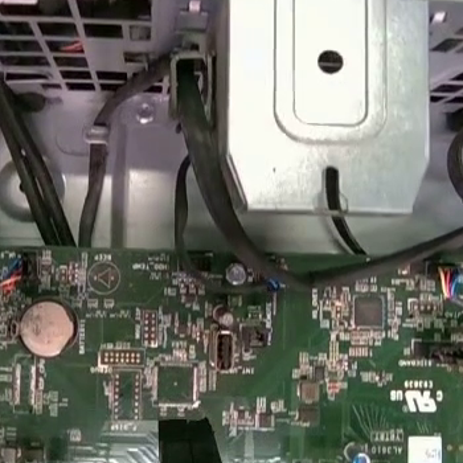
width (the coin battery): 2 centimeters
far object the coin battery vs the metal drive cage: The coin battery
